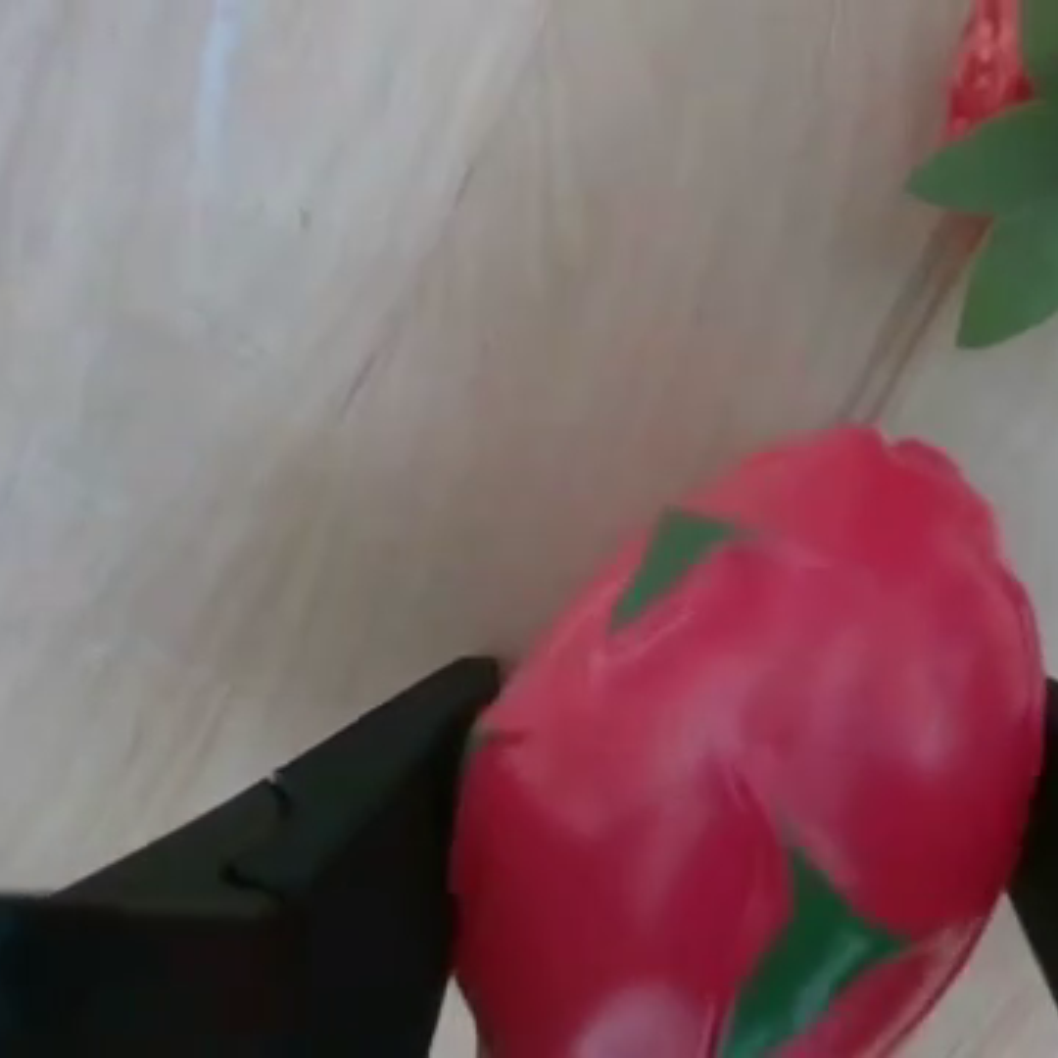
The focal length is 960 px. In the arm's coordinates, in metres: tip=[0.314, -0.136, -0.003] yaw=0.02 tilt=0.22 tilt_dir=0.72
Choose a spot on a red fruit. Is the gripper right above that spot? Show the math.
Red fruit: at (753, 765)
Going straight down, the gripper lands at: (736, 704)
Offset right in the picture ~ -0.008 m
Offset up in the picture ~ 0.009 m, after correcting for the viewing angle (in raw pixels, the point is below the landing spot)
Picture right, in the arm's axes = (cos(yaw), sin(yaw)) = (cos(0.02), sin(0.02)) = (1.000, 0.020)
Picture up, in the arm's axes = (-sin(yaw), cos(yaw)) = (-0.020, 1.000)
Move = offset right * picture right + offset up * picture up = -0.008 * (1.000, 0.020) + 0.009 * (-0.020, 1.000) = (-0.008, 0.009) m
New position = tip + move = (0.314, -0.136) + (-0.008, 0.009) = (0.306, -0.127) m
Distance to move = sqrt((-0.008)**2 + 0.009**2) = 0.012 m
Lined up (within 0.02 m)? 0.012 < 0.02, so yes
